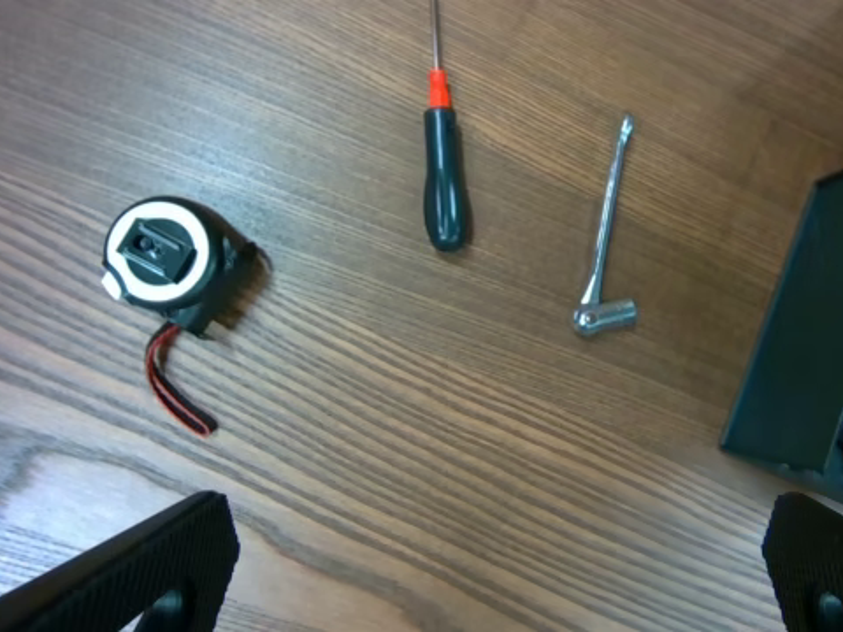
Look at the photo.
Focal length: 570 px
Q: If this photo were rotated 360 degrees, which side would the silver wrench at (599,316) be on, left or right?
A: right
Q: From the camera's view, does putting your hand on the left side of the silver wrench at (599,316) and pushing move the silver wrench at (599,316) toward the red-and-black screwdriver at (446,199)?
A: no
